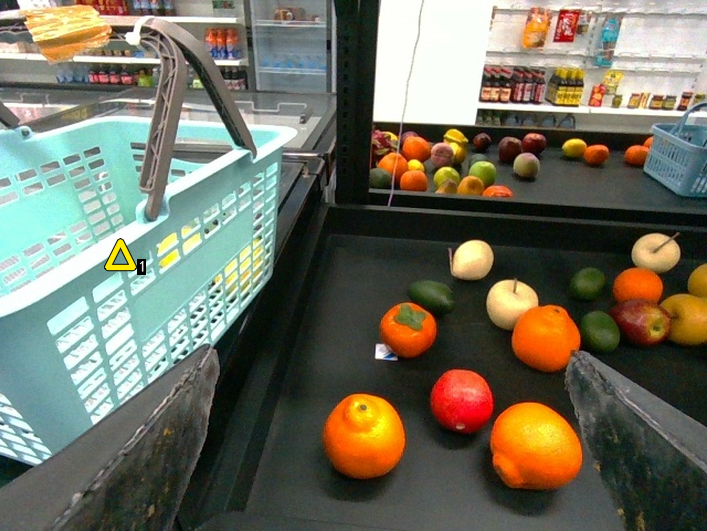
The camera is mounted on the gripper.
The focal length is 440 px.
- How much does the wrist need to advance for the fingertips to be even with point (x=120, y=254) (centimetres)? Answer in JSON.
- {"estimate_cm": 16.2}
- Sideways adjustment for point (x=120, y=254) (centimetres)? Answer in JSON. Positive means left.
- {"left_cm": 15.2}
